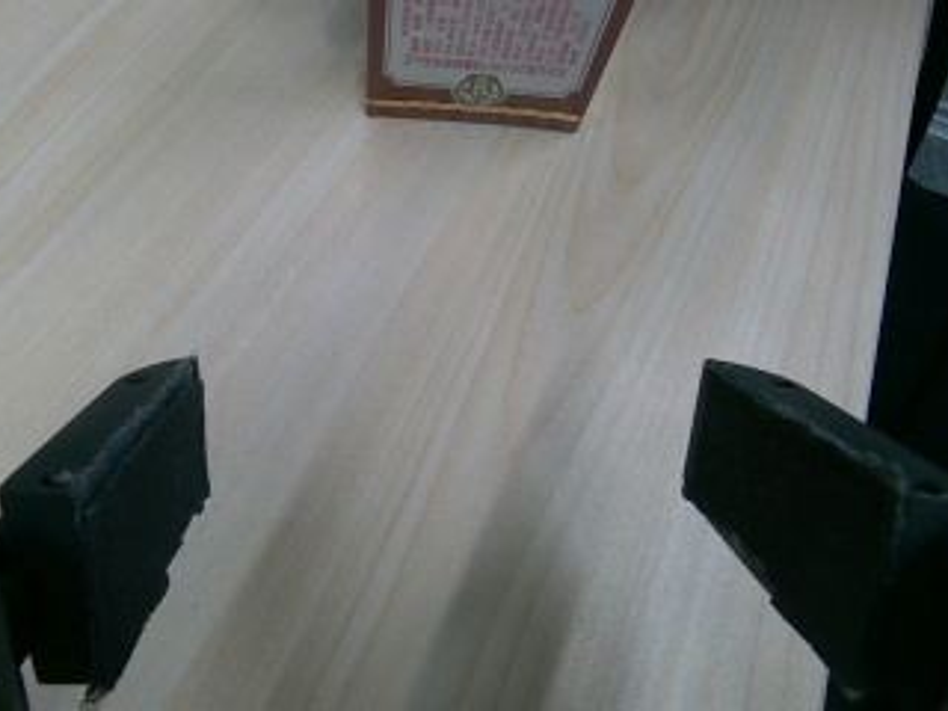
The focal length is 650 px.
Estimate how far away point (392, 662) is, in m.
0.12
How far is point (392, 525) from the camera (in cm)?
12.9
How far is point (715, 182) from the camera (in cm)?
17.4
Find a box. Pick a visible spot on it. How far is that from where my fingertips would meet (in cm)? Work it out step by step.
Where the fingertips would meet: pixel (446, 398), depth ≈ 11.4 cm
Box: pixel (475, 60), depth ≈ 16.1 cm
Ahead = object depth - fingertip depth = 16.1 - 11.4 = 4.7 cm
Right of the fingertips ≈ 1.2 cm
Down from the fingertips ≈ -8.2 cm
Distance = √(ahead² + right² + down²) = √(4.7² + 1.2² + (-8.2)²) = 9.5 cm
